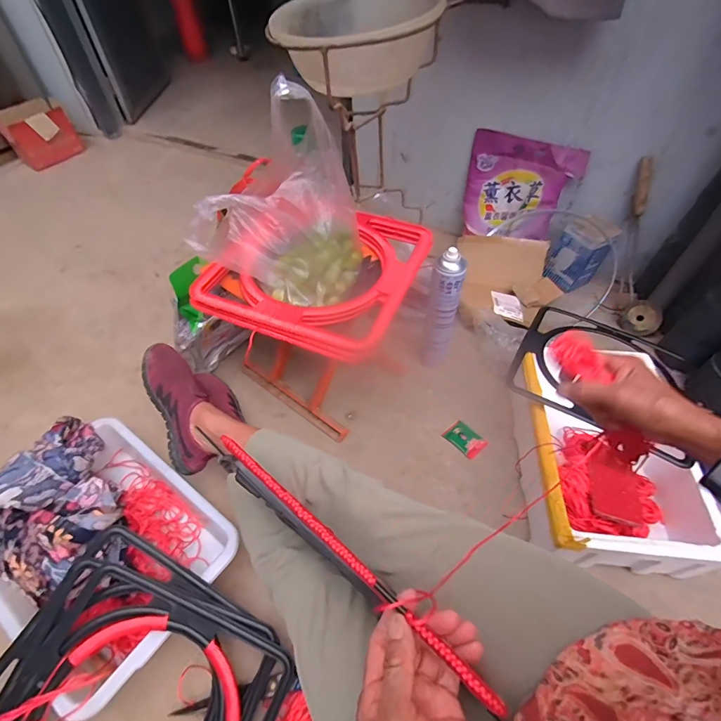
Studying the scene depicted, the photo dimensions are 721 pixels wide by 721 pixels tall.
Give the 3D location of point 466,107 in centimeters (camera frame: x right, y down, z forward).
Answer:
(27.9, -66.8, 103.6)

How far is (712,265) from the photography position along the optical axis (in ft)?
2.814

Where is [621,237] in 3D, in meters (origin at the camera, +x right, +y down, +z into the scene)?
(0.666, -0.313, 1.003)

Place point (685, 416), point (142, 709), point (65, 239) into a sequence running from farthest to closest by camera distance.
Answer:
1. point (65, 239)
2. point (142, 709)
3. point (685, 416)

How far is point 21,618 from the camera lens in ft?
1.927

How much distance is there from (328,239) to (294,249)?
0.243 ft

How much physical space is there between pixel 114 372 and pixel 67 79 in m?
1.549

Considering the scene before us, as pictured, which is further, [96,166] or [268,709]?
[96,166]

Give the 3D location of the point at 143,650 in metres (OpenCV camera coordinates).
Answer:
(-0.318, 0.424, 0.575)

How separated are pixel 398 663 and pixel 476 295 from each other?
0.987 m

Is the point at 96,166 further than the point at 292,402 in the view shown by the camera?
Yes

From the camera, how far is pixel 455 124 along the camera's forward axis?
3.560 ft

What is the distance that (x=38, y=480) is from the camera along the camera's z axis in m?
0.676

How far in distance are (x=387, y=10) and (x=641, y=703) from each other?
123.2cm

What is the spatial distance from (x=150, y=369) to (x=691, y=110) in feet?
4.000

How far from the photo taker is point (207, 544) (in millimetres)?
725

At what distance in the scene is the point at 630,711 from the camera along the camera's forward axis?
27.5 centimetres

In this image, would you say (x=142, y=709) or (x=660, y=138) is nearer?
(x=142, y=709)

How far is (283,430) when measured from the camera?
2.906 feet

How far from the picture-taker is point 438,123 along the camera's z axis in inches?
43.19

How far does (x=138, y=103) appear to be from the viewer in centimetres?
194.1

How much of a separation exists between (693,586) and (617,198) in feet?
2.904

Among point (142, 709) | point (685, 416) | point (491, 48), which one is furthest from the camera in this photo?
point (491, 48)
